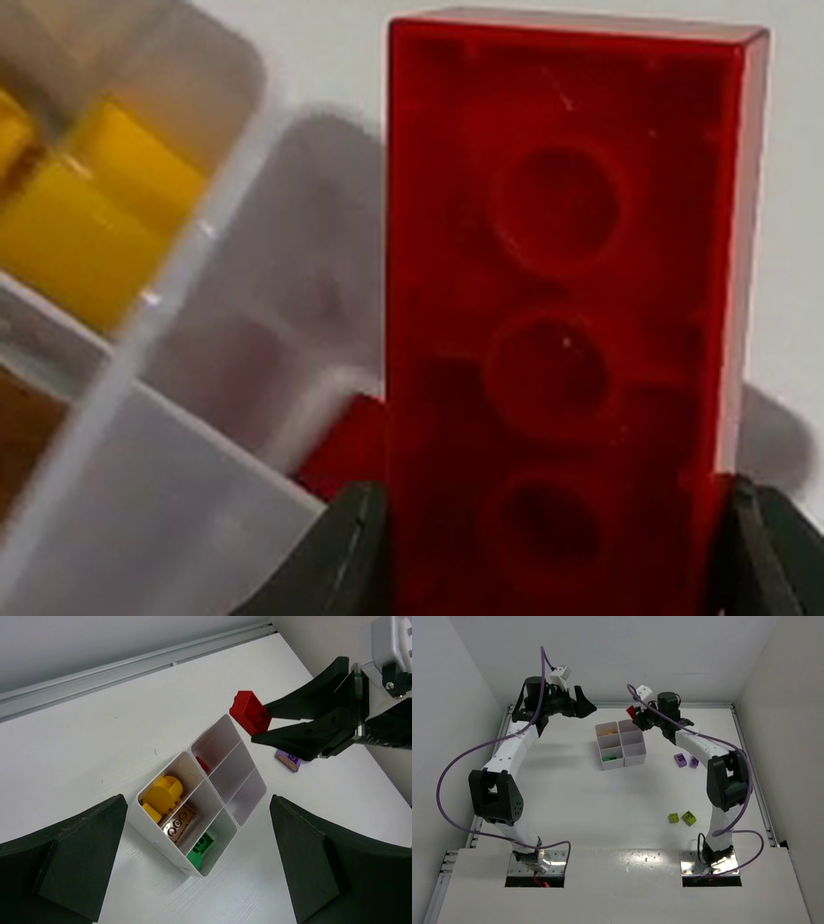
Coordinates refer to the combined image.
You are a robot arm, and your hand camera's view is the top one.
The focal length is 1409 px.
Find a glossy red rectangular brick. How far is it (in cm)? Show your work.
Location: (558, 350)
Endpoints: (388, 347), (741, 366)
Span in pixels = sqrt((741 - 388)**2 + (366 - 347)**2) = 354 px
True span ~ 3.2 cm
Depth = focal length * true span / span in pixels = 1409 * 3.2 / 354 = 12.7 cm
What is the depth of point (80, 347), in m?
0.22
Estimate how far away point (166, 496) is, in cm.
23.0
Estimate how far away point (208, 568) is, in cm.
24.1
